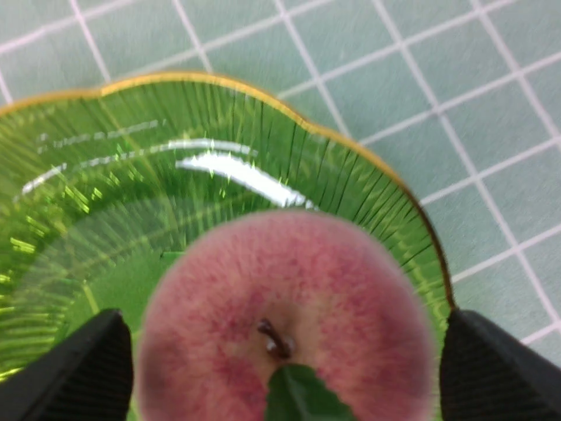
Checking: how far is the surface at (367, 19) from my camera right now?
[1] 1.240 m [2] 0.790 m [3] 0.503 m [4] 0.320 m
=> 4
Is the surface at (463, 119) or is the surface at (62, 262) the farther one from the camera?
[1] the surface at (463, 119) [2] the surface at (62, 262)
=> 1
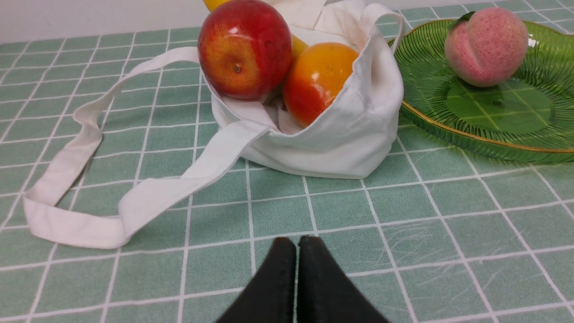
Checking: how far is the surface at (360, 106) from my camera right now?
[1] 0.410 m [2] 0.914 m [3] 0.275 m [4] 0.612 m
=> 3
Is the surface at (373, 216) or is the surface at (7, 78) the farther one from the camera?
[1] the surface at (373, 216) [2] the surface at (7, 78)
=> 2
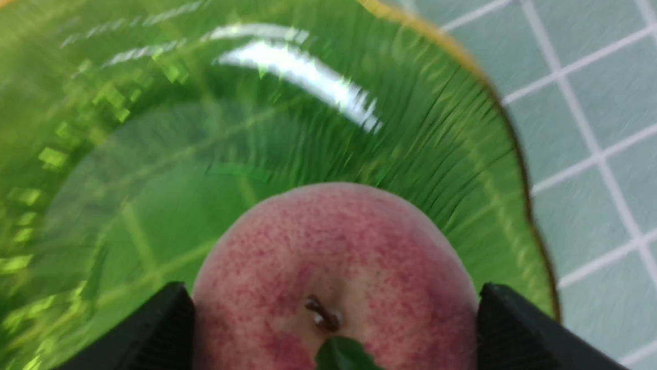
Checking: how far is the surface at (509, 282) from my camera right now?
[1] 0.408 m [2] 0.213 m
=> 2
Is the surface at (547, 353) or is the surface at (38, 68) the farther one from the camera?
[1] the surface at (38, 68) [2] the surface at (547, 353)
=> 1
